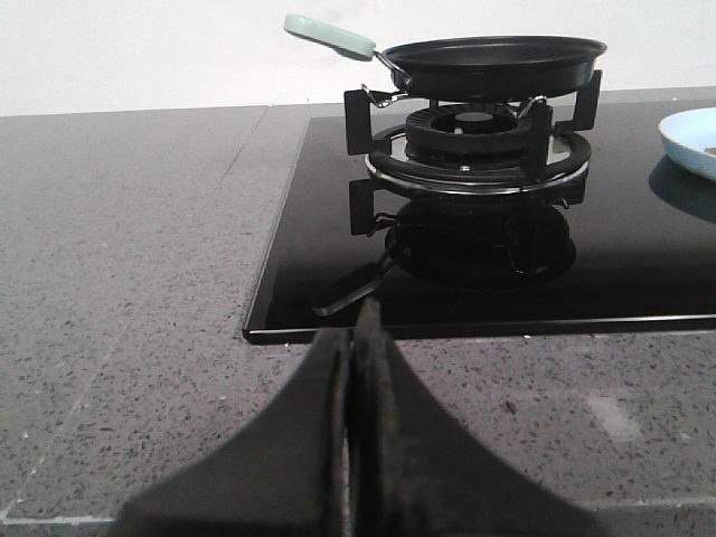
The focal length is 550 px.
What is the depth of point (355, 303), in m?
0.27
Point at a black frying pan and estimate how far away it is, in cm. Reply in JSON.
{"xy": [518, 72], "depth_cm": 35.2}
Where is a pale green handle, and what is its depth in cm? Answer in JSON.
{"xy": [309, 28], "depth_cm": 36.2}
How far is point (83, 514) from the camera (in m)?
0.17
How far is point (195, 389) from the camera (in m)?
0.22
